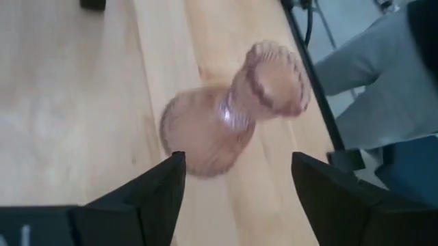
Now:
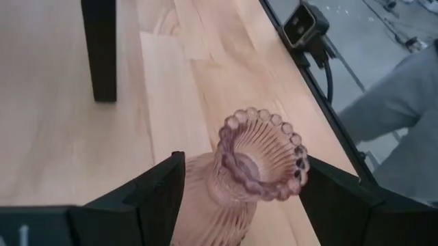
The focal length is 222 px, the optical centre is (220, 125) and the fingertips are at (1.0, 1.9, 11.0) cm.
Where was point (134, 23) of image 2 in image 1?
out of view
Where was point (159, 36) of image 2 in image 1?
out of view
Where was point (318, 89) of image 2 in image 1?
[298, 31]
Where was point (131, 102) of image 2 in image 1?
[119, 12]
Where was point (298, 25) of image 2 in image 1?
out of view
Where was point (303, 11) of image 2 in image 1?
out of view
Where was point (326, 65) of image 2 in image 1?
[308, 7]
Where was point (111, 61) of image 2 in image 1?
out of view
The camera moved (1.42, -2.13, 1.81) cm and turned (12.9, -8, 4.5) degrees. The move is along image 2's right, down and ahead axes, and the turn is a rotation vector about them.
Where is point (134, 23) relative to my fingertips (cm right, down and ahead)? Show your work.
Match in image 1: out of view, so can't triangulate
Depth ≈ 23.6 cm
Right of the camera ≈ -9.3 cm
Down from the camera ≈ -10.9 cm
From the fingertips = (right, down, depth) - fingertips = (-9.3, -10.9, 23.6) - (1.0, 1.9, 11.0) = (-10.3, -12.8, 12.6) cm
Between the fingers? no
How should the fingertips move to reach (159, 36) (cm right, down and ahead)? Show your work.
Match in image 1: out of view, so can't triangulate
Depth ≈ 23.9 cm
Right of the camera = (x - centre x) · depth / focal length = (159 - 220) · 23.9 / 222 = -6.6 cm
Down from the camera = (y - centre y) · depth / focal length = (36 - 125) · 23.9 / 222 = -9.6 cm
From the fingertips = (right, down, depth) - fingertips = (-6.6, -9.6, 23.9) - (1.0, 1.9, 11.0) = (-7.6, -11.5, 12.9) cm
Between the fingers? no
